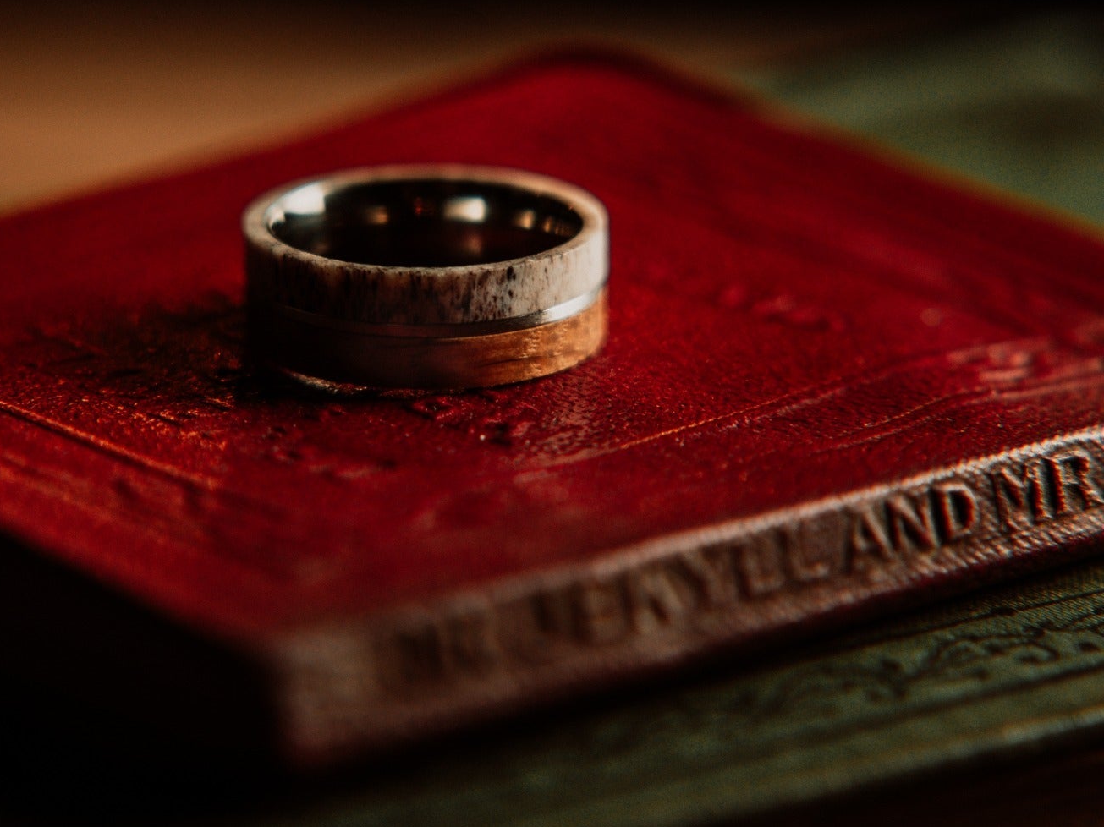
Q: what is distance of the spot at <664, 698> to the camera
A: 13.1 cm
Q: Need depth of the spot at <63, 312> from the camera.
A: 15.7 cm
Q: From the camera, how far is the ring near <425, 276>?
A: 13.8 cm
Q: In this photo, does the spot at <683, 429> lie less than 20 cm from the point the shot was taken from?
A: yes
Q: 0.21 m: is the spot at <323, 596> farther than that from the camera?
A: no
